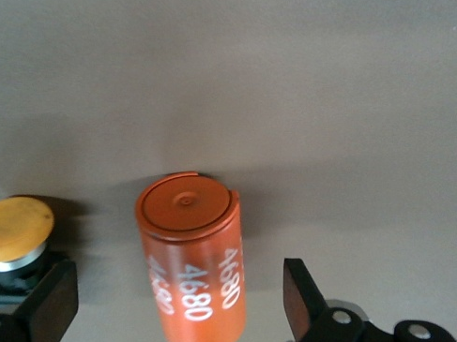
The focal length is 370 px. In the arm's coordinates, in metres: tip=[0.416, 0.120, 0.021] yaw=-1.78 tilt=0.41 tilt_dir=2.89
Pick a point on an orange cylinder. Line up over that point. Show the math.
Orange cylinder: pixel (191, 269)
Where the gripper would land: (181, 269)
Offset right in the image ≈ 0.006 m
Offset up in the image ≈ 0.011 m
Image right, in the arm's axes = (cos(yaw), sin(yaw)) = (cos(-1.78), sin(-1.78)) = (-0.208, -0.978)
Image up, in the arm's axes = (-sin(yaw), cos(yaw)) = (0.978, -0.208)
Move = offset right · image right + offset up · image up = 0.006 · (-0.208, -0.978) + 0.011 · (0.978, -0.208) = (0.010, -0.008) m
New position = tip + move = (0.416, 0.120) + (0.010, -0.008) = (0.426, 0.112) m
Distance to move = √(0.010² + (-0.008)²) = 0.013 m
Lined up to begin with (within 0.02 m)? 0.013 < 0.02, so yes
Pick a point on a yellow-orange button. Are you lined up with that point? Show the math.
Yellow-orange button: pixel (5, 232)
Where the gripper would land: (181, 269)
Offset right in the image ≈ -0.080 m
Offset up in the image ≈ 0.017 m
Image right, in the arm's axes = (cos(yaw), sin(yaw)) = (cos(-1.78), sin(-1.78)) = (-0.208, -0.978)
Image up, in the arm's axes = (-sin(yaw), cos(yaw)) = (0.978, -0.208)
Move = offset right · image right + offset up · image up = -0.080 · (-0.208, -0.978) + 0.017 · (0.978, -0.208) = (0.033, 0.075) m
New position = tip + move = (0.416, 0.120) + (0.033, 0.075) = (0.449, 0.195) m
Distance to move = √(0.033² + 0.075²) = 0.082 m
Lined up (within 0.02 m)? 0.082 ≥ 0.02, so no
